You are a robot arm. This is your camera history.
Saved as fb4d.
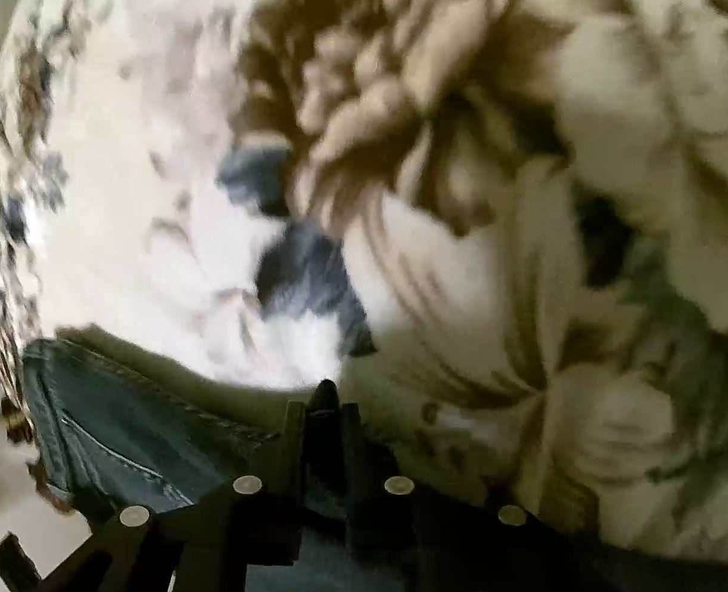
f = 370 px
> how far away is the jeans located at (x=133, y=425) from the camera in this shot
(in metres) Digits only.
0.145
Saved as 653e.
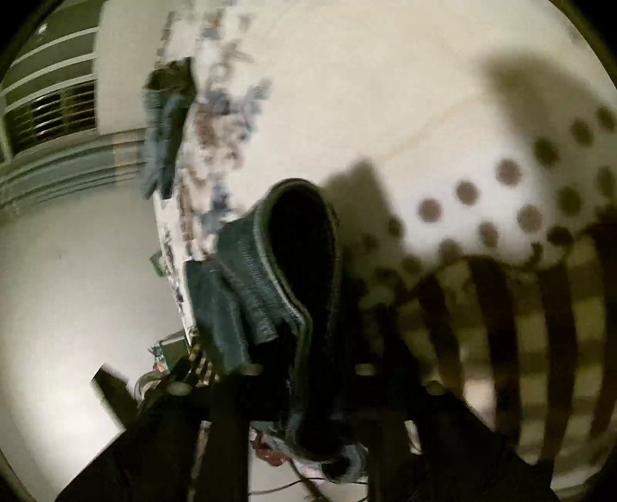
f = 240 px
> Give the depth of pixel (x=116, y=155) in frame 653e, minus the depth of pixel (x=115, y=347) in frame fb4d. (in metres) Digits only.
1.179
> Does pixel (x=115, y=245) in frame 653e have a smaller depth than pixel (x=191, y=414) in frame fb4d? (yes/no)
no
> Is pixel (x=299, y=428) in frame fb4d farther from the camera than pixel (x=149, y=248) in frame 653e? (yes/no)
no
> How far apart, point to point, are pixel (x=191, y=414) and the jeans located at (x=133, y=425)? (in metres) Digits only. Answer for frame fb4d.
0.041
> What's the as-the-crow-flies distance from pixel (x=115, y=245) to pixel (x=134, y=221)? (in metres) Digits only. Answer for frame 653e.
0.304
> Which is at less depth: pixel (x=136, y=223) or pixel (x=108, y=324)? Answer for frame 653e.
pixel (x=108, y=324)
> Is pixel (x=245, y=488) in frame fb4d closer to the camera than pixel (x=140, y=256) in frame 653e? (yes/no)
yes
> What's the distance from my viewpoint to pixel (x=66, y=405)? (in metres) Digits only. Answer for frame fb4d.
0.168
